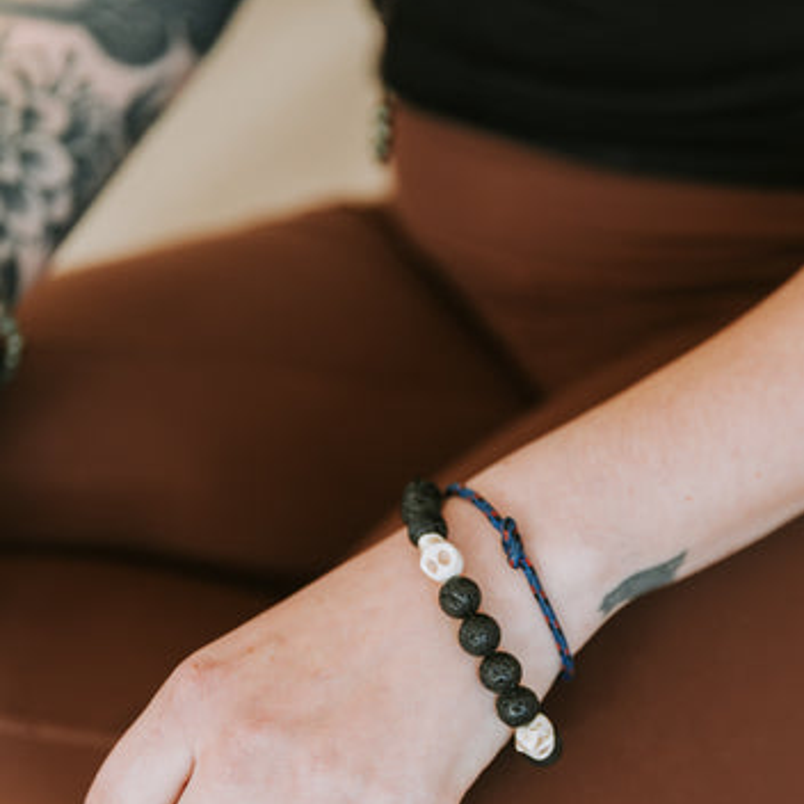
**Which would the camera see as farther away: the spot at pixel [732, 213] or the blue braided cord?
A) the blue braided cord
B) the spot at pixel [732, 213]**
B

**How far off is the blue braided cord at [519, 563] from the beaded bracelet at [476, 624]?
A) 0.8 in
B) 2.8 in
C) 1.5 in**
A

**Give me the range from the camera to the beaded bracelet.
A) 16.6 in
B) 9.8 in**
A

**Tell me how far into the scene the spot at pixel [510, 725] sits, measured from the camera.
A) 6.1 in
B) 16.6 in
C) 10.0 in**
B

**Give me the depth of the spot at pixel [743, 382].
A) 35.2 in
B) 145.3 in
C) 71.5 in
D) 17.3 in**
D

**Depth to the spot at pixel [615, 654], please.
A) 29.0 in
B) 47.2 in
C) 76.9 in
D) 17.8 in**
D

**What is the true 3D distance from the spot at pixel [732, 213] to the spot at pixel [743, 382]?
A) 1.2 in
B) 4.4 in
C) 2.3 in
D) 0.6 in**
B

